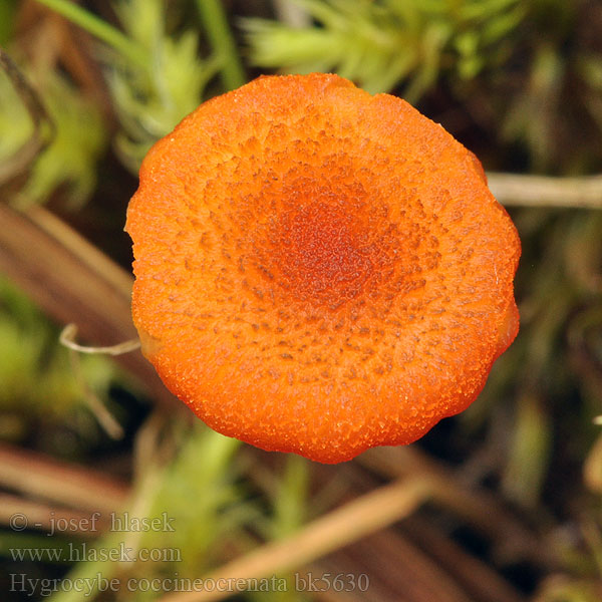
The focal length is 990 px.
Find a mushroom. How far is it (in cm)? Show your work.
Pixel: (319, 269)
Endpoints: (147, 155), (485, 380)
Span in the image = sqrt((485 - 147)**2 + (380 - 155)**2) = 406 px
True span ~ 1.6 cm
Depth = focal length * true span / span in the image = 990 * 1.6 / 406 = 3.9 cm
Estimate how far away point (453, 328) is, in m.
0.038
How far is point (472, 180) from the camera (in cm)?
3.9
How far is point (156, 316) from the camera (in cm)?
3.8
